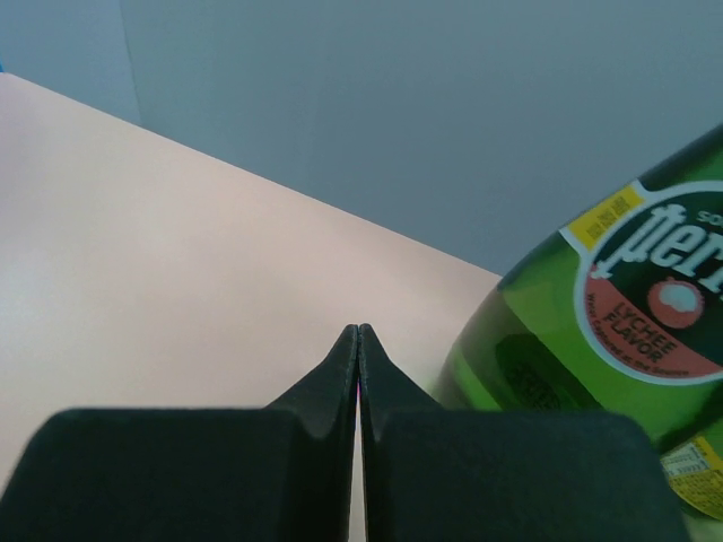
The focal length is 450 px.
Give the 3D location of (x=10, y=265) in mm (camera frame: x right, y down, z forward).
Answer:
(-150, -4, 187)

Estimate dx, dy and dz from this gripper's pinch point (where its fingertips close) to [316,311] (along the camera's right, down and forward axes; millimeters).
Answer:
(-20, -3, 60)

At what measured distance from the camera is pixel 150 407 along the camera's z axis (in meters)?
0.164

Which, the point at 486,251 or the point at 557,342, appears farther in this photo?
the point at 486,251

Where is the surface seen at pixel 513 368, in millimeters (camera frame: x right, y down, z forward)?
(42, 26, 123)

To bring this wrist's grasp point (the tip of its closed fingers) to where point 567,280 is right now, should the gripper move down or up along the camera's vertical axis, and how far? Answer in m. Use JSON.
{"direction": "up", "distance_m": 0.018}

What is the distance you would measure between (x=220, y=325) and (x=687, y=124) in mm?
405

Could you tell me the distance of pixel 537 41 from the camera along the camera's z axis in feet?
1.286

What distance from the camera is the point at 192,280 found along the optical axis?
8.02 inches

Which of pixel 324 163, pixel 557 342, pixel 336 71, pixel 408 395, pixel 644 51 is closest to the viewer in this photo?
pixel 408 395

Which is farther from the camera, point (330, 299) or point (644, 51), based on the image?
point (644, 51)

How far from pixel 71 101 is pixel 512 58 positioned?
1.182 feet

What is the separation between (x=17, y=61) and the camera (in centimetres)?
61.6

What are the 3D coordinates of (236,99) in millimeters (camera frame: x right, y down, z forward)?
(-184, -259, 650)

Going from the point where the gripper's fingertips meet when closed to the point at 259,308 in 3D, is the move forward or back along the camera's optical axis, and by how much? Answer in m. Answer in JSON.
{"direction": "forward", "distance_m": 0.053}

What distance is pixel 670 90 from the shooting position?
0.361 meters

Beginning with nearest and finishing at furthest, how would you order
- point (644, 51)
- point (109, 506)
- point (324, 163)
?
point (109, 506) → point (644, 51) → point (324, 163)

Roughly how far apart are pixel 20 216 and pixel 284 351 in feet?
0.456

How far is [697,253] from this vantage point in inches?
3.31

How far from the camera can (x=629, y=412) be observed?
0.102m

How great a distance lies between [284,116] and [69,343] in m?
0.506

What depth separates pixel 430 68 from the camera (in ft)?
1.502

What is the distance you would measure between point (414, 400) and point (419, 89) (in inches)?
17.99

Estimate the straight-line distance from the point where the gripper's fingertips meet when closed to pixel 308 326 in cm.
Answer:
5.8

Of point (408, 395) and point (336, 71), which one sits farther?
point (336, 71)

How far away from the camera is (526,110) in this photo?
0.427 meters

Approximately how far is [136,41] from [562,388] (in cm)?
83.3
